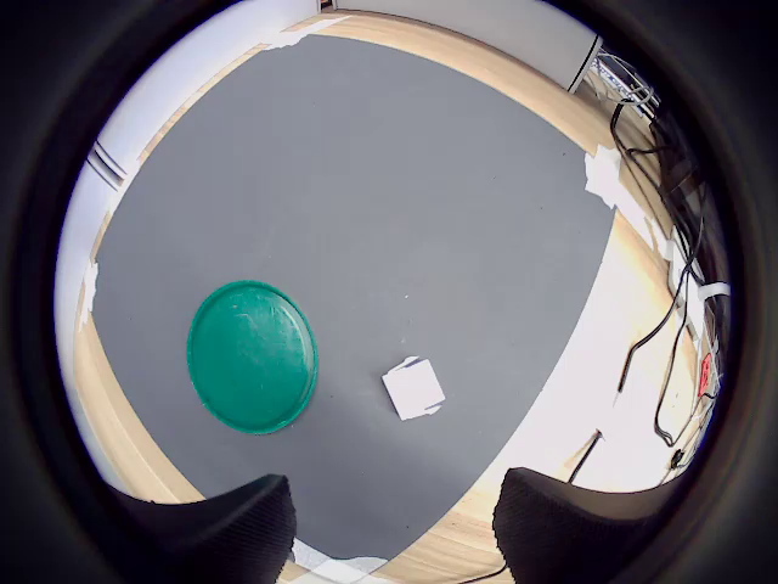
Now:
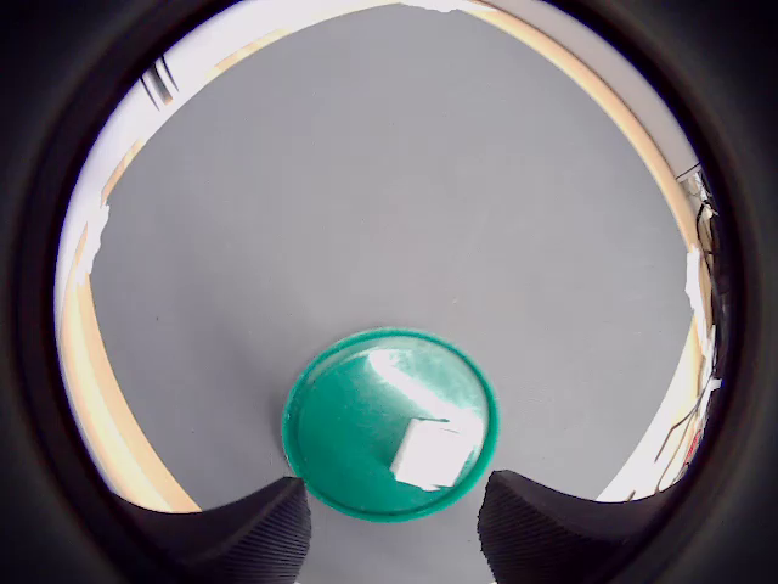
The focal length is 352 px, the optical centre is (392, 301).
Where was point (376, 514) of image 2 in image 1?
[251, 427]
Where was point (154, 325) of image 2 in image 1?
[130, 323]
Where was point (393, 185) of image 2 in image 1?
[231, 197]
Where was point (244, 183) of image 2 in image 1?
[163, 224]
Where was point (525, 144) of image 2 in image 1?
[326, 128]
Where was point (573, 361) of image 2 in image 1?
[383, 280]
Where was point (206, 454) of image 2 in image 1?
[160, 401]
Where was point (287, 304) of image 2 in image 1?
[186, 286]
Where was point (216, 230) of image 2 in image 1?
[153, 256]
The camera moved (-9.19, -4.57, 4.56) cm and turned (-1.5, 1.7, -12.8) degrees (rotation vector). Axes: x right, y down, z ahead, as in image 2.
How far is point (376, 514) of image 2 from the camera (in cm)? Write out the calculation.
Match in image 1: (251, 427)
Lens distortion: too large to triangulate
Depth ~ 12.1 cm
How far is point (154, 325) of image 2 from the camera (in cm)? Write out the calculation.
Match in image 1: (130, 323)
Lens distortion: too large to triangulate
Depth ~ 12.5 cm
